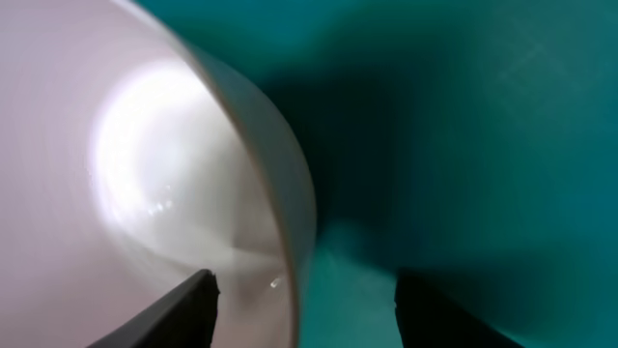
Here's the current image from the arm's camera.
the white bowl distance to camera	12.3 cm.
